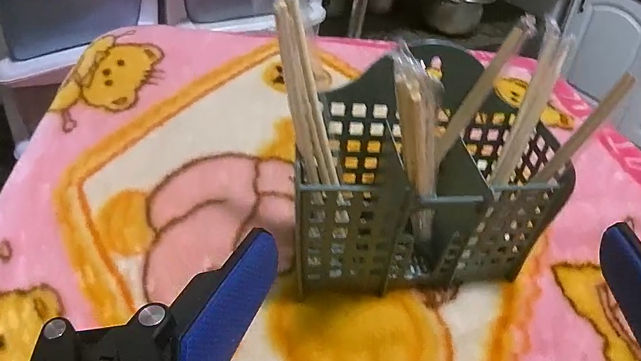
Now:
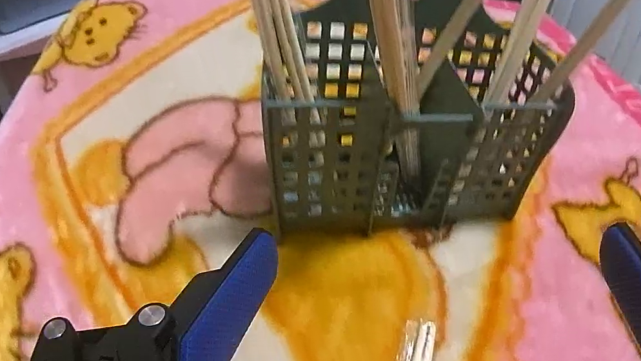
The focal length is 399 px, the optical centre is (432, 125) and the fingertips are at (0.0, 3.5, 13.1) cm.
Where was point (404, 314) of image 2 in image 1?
out of view
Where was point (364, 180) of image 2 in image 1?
[381, 250]
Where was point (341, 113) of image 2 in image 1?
[364, 196]
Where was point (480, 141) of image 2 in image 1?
[488, 216]
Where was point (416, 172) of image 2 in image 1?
[427, 238]
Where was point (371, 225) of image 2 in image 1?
[386, 286]
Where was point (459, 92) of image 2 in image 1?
[470, 172]
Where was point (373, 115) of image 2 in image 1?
[393, 197]
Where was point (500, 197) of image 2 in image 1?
[504, 262]
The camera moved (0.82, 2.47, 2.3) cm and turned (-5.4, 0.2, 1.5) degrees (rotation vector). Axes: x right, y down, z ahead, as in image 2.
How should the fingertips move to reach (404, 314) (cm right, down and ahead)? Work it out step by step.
In image 1: out of view, so can't triangulate
Depth ≈ 21.5 cm
Right of the camera ≈ -1.6 cm
Down from the camera ≈ 11.1 cm
From the fingertips = (right, down, depth) - fingertips = (-1.6, 11.1, 21.5) - (0.0, 3.5, 13.1) = (-1.6, 7.6, 8.4) cm
Would closing now pinch that exact spot? no
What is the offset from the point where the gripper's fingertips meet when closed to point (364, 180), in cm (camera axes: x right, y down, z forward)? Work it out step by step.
In image 1: (381, 250)
Lens distortion: too large to triangulate
Depth ≈ 22.5 cm
Right of the camera = (x - centre x) * depth / focal length = (364 - 432) * 22.5 / 399 = -3.8 cm
Down from the camera = (y - centre y) * depth / focal length = (180 - 125) * 22.5 / 399 = 3.1 cm
From the fingertips = (right, down, depth) - fingertips = (-3.8, 3.1, 22.5) - (0.0, 3.5, 13.1) = (-3.8, -0.4, 9.4) cm
Would closing now pinch that exact spot? no
